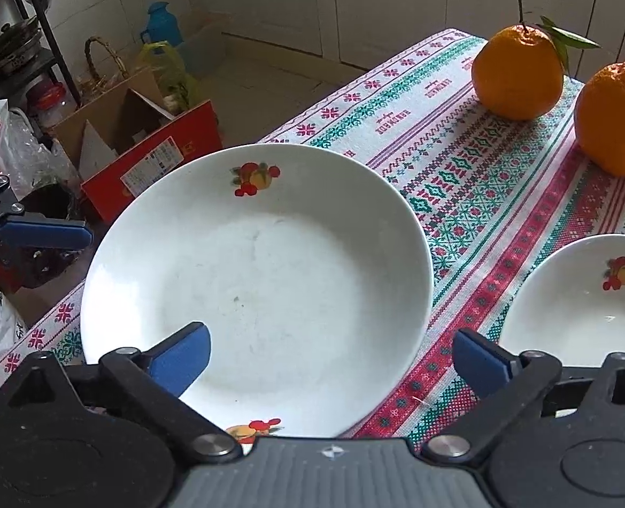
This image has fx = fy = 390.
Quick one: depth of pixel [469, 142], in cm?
28.2
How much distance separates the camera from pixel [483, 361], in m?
0.105
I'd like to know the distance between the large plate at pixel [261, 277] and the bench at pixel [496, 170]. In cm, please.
18.0
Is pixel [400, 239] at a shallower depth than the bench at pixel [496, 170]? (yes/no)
yes
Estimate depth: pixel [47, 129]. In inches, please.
42.5
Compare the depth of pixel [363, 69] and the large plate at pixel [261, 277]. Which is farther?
pixel [363, 69]
